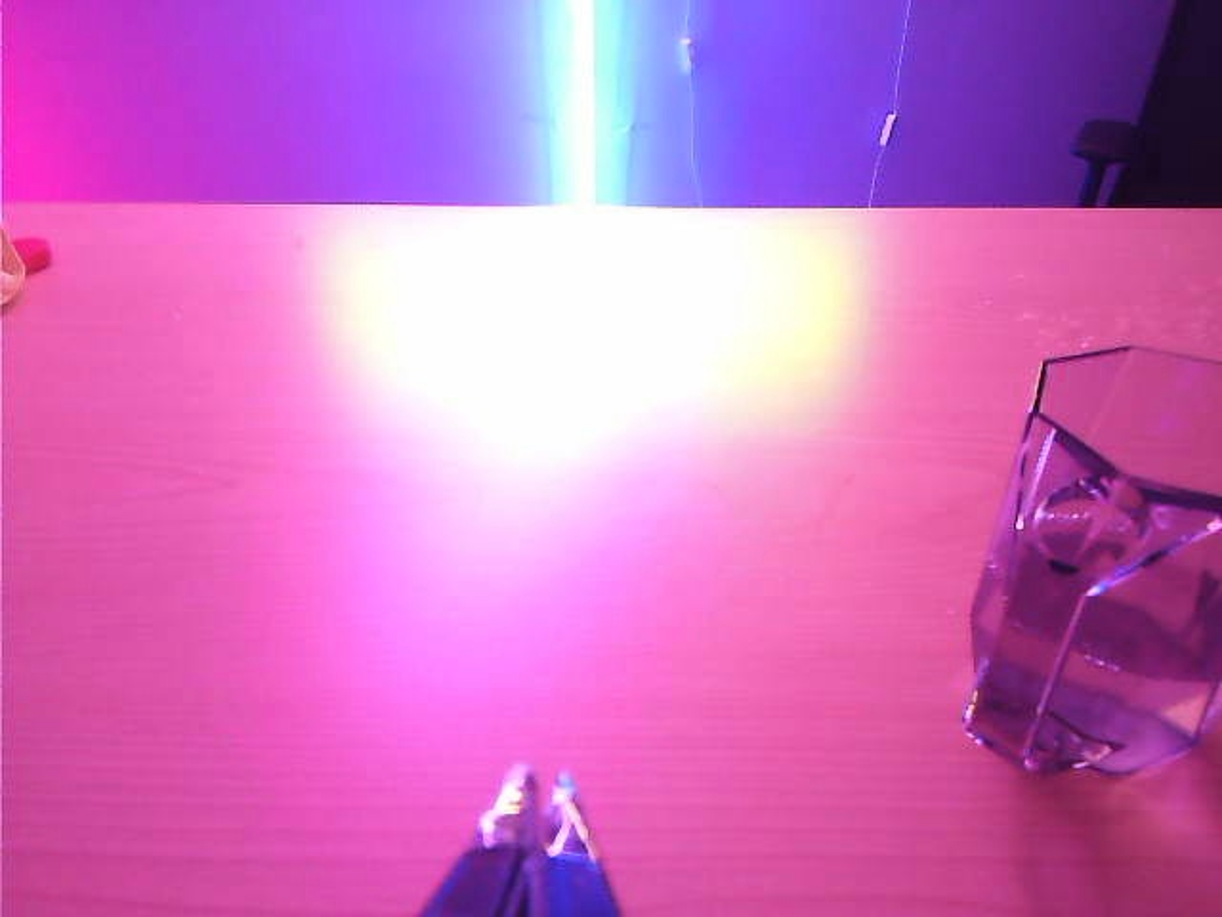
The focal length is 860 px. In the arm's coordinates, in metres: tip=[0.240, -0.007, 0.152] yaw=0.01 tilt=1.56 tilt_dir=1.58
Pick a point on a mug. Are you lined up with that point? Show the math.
Mug: pixel (1106, 562)
Spot straight below the gripper: below the picture
Gap right in the picture ≈ 0.113 m
Gap up in the picture ≈ 0.093 m
Picture right, in the arm's axes = (cos(yaw), sin(yaw)) = (cos(0.01), sin(0.01)) = (1.000, 0.010)
Picture up, in the arm's axes = (-sin(yaw), cos(yaw)) = (-0.010, 1.000)
Move = gap right × picture right + gap up × picture up = 0.113 × (1.000, 0.010) + 0.093 × (-0.010, 1.000) = (0.112, 0.094) m
Goal = tip + move = (0.240, -0.007) + (0.112, 0.094) = (0.352, 0.087) m
Length of the move = √(0.112² + 0.094²) = 0.146 m
Lined up (within 0.02 m)? 0.146 ≥ 0.02, so no
